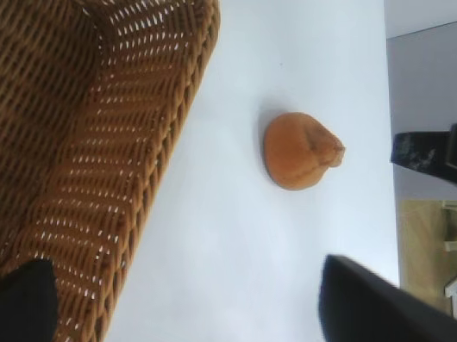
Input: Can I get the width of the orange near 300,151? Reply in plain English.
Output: About 7.3 cm.
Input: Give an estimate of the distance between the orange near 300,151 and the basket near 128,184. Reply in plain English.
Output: About 25.1 cm, straight-line.
